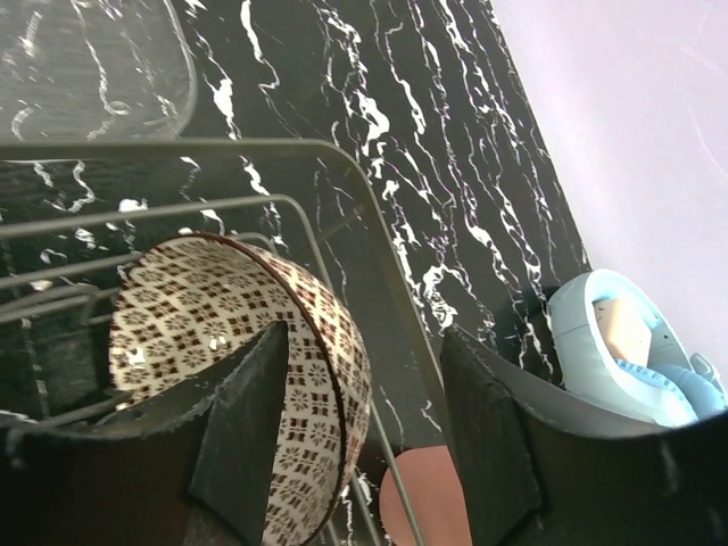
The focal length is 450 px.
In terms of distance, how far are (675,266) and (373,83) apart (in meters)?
0.384

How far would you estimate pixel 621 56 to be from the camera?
48.3 cm

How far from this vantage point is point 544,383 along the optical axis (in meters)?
0.094

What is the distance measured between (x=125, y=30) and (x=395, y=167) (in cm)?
20.1

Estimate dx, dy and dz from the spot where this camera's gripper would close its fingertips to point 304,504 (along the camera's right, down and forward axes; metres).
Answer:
(-0.020, 0.058, 0.002)

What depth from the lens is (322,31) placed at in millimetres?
353

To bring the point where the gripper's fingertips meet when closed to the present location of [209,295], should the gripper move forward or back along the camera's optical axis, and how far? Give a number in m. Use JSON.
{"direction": "forward", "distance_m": 0.037}

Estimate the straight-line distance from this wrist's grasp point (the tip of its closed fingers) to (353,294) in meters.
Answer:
0.155

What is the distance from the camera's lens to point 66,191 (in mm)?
217

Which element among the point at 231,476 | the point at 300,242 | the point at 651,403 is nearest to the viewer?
the point at 231,476

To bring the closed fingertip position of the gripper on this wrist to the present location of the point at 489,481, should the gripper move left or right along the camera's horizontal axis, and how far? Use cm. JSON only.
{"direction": "right", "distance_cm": 2.7}

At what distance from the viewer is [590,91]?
51.2 cm

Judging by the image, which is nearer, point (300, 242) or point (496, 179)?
point (300, 242)

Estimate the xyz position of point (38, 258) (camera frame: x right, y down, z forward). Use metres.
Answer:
(-0.153, -0.009, 0.204)

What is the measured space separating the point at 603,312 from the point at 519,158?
182mm

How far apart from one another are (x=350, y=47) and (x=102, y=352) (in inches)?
11.73

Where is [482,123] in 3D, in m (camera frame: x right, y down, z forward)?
(0.117, -0.158, 0.455)

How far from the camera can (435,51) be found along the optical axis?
439 mm

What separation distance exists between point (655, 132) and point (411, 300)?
35.9 centimetres

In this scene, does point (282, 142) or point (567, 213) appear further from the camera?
point (567, 213)

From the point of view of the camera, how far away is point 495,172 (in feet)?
1.459

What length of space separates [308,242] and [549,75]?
425mm

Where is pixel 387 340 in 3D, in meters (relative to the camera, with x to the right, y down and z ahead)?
(0.013, 0.044, 0.311)

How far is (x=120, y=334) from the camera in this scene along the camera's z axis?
0.586 ft

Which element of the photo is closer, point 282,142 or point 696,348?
point 282,142

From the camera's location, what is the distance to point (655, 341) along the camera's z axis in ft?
1.536

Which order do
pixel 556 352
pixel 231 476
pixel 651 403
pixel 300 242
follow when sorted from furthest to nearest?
pixel 556 352
pixel 651 403
pixel 300 242
pixel 231 476
